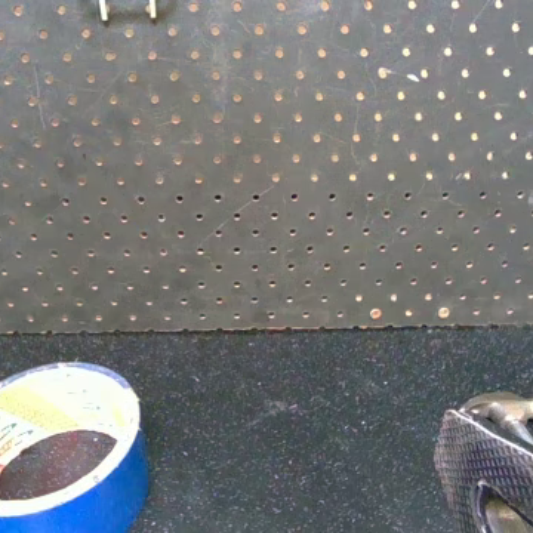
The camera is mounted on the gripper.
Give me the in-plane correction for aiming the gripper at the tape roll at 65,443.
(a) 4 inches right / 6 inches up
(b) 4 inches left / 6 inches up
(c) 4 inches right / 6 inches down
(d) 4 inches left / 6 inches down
d
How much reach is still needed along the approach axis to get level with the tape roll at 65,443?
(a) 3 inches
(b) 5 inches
b
